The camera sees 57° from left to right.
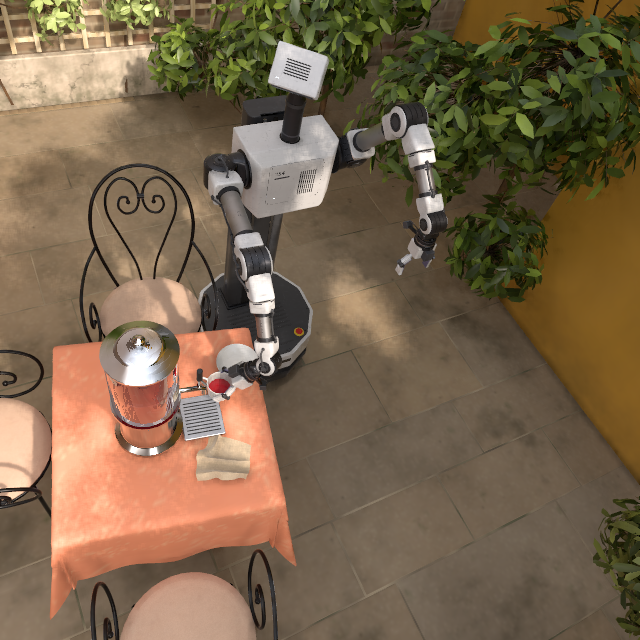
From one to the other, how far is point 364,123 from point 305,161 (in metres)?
0.851

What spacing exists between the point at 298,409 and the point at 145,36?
2619mm

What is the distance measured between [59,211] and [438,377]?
2.275 metres

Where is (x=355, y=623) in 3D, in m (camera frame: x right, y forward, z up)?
(0.140, 2.342, -1.200)

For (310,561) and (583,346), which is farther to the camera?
(583,346)

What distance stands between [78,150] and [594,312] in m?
3.076

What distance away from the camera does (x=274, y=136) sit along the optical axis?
6.401 feet

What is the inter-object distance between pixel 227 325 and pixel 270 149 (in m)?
1.058

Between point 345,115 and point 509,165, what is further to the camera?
point 345,115

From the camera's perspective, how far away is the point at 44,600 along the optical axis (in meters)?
2.200

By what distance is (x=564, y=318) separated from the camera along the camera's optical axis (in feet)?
10.153

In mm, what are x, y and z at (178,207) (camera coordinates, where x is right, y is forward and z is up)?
(-833, 3486, 662)

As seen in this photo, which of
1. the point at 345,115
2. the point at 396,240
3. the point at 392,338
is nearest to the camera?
the point at 392,338

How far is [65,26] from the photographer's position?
11.520 ft

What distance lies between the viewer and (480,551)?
2602 mm

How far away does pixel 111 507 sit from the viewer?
5.628ft

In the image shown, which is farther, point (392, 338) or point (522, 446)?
point (392, 338)

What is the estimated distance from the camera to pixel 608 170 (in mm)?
2215

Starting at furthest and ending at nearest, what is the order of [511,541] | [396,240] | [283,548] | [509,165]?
[396,240] → [511,541] → [509,165] → [283,548]

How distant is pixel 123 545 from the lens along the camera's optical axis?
1767 mm

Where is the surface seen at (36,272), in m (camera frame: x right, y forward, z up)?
(-1.457, 3.044, 0.244)

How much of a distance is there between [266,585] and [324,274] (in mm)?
1684

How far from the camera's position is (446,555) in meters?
2.566
